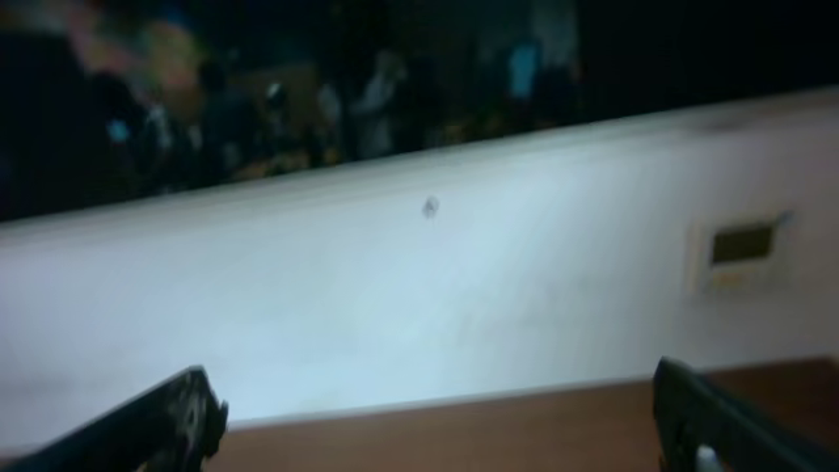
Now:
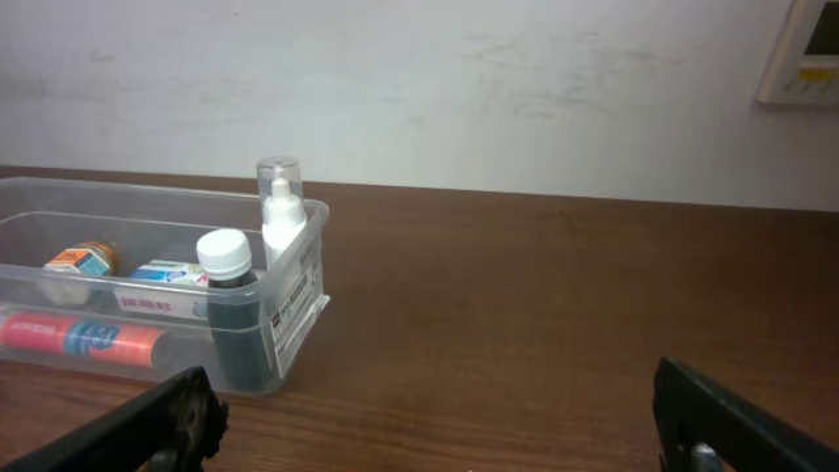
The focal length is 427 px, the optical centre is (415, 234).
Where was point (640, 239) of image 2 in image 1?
[620, 445]
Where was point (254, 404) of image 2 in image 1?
out of view
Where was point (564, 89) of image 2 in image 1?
[523, 311]
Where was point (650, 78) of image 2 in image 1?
[593, 292]
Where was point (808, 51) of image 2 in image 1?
[712, 260]
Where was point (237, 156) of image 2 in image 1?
[244, 405]
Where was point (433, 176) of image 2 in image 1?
[425, 391]
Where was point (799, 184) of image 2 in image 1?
[741, 345]
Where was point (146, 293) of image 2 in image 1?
out of view
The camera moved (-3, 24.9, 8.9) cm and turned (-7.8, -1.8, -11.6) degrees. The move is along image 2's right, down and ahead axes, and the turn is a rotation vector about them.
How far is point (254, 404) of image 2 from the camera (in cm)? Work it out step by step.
Match in image 1: out of view, so can't triangulate
Depth by eye: about 29.4 cm
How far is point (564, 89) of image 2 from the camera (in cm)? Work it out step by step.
Match in image 1: (523, 311)
Lens distortion: small
With the camera's turn undone = (523, 311) rotated by (7.8, 1.8, 11.6) degrees = (523, 274)
Disparity in y = 274 - 89 = 185 px
Pixels from centre = 274 - 234 = 40 px
Depth = (focal length * move down - pixels from centre * move ahead) / disparity = (427 * 24.9 - 40 * 8.9) / 185 = (10632.3 - 356) / 185 = 10276.3 / 185 = 55.5 cm
